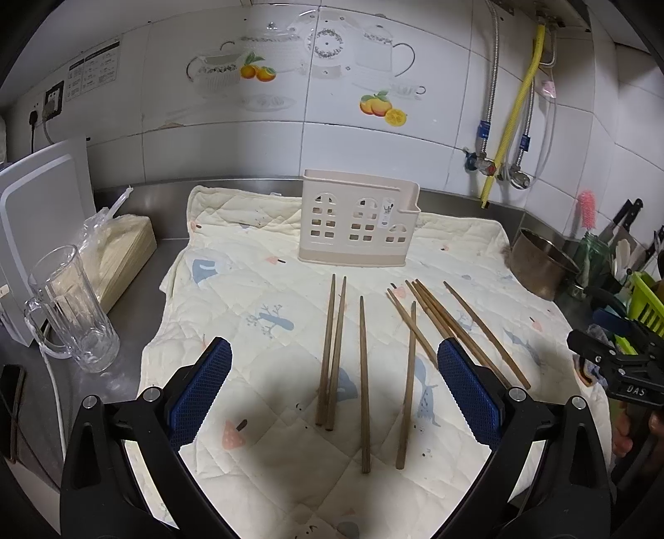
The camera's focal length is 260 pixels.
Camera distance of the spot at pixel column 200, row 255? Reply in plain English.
The photo places the spot at pixel column 200, row 255 at a depth of 370 mm.
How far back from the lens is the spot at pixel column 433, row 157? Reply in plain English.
The camera sees the spot at pixel column 433, row 157 at a depth of 488 mm.
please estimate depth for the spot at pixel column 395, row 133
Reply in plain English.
The depth of the spot at pixel column 395, row 133 is 450 mm.
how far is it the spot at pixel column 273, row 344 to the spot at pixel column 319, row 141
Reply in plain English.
The 3D distance between the spot at pixel column 273, row 344 and the spot at pixel column 319, row 141 comes to 364 mm.
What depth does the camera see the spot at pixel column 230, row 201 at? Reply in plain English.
Along the camera's viewing axis, the spot at pixel column 230, row 201 is 418 mm out.
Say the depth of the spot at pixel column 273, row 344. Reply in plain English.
In this image, the depth of the spot at pixel column 273, row 344 is roughly 275 mm.
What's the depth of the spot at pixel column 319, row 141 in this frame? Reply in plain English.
The depth at the spot at pixel column 319, row 141 is 437 mm.
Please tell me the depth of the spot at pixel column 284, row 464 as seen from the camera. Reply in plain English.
The distance from the camera to the spot at pixel column 284, row 464 is 163 mm.
